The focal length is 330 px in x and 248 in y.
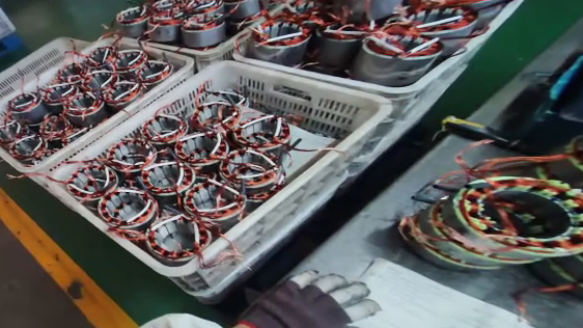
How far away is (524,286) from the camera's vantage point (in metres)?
0.653

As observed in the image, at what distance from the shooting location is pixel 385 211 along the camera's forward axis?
0.697 metres

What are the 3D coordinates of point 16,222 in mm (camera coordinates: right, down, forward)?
(-1193, 365, 1167)

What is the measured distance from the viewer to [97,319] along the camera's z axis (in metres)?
0.997

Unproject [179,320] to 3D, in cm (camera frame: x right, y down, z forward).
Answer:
(-11.5, 23.8, 35.8)

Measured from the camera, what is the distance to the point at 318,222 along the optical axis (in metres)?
1.324

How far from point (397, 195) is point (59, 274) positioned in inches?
46.86

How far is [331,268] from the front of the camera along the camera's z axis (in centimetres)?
61.6

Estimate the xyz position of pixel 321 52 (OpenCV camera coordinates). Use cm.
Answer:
(5.6, -35.7, 94.8)

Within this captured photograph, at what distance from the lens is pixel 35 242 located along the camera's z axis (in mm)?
1113

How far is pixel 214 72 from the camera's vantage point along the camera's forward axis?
87.3cm

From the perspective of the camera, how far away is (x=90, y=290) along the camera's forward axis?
1.056m

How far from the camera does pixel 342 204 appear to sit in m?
1.411
